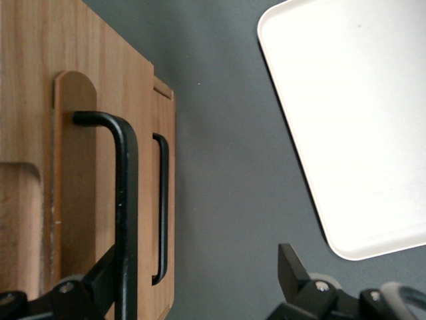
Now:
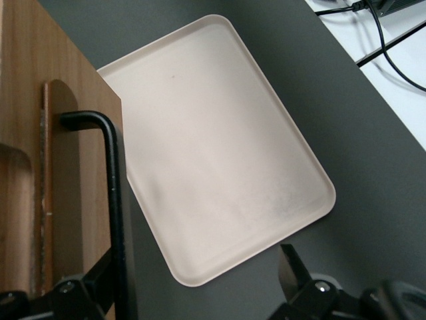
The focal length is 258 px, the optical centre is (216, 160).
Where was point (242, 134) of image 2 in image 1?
out of view
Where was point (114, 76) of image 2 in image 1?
[286, 18]
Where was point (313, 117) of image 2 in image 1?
out of view
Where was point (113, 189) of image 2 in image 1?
moved
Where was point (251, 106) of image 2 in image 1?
out of view
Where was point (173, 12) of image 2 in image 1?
out of view
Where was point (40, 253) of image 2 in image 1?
moved
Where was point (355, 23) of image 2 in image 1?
out of view
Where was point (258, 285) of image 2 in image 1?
[421, 273]
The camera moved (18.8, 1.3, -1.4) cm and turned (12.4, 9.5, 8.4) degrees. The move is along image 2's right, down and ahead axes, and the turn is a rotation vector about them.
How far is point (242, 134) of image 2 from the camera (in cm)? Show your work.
Same point in image 1: out of view, so can't triangulate
Depth by eye ≈ 41.3 cm
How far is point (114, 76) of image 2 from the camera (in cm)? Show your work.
Same point in image 1: (286, 18)
Lens distortion: small
Corrected for the turn = (286, 18) rotated by (-12.4, -9.5, -8.4) degrees = (222, 82)
Parallax in x = 222 − 114 = 108 px
Pixels from centre = 222 − 216 = 6 px
Depth = (focal length × move right − pixels from centre × move ahead) ÷ parallax = (258 × 18.8 − 6 × (-1.4)) ÷ 108 = (4850.4 − (-8.4)) ÷ 108 = 4858.8 ÷ 108 = 45.0 cm
